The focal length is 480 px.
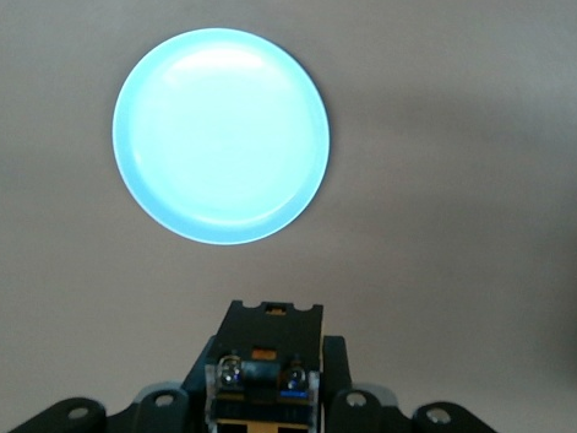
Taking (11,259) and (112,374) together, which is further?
(112,374)

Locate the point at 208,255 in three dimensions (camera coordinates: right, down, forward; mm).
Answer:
(-76, 37, 462)

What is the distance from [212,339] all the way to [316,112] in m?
0.29

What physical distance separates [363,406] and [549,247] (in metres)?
0.40

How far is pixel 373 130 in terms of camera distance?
416mm

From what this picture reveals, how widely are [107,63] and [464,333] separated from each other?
1.382ft

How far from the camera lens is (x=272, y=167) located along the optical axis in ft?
1.39

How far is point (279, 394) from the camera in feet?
0.39

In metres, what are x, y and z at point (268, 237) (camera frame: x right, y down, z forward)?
(-0.018, 0.019, 0.452)

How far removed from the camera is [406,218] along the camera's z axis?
1.440 feet

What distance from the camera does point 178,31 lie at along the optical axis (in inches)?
15.75

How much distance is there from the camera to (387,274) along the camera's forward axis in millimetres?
457

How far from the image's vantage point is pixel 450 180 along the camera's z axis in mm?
426

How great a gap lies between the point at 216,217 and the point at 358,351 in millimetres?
198

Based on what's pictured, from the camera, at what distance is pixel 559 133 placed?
16.01 inches

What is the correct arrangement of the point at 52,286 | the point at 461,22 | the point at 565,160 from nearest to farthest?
1. the point at 461,22
2. the point at 565,160
3. the point at 52,286

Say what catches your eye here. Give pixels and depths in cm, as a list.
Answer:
- blue plate [221, 136]: 42.1 cm
- switch [265, 384]: 12.1 cm

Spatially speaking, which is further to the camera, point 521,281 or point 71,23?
point 521,281
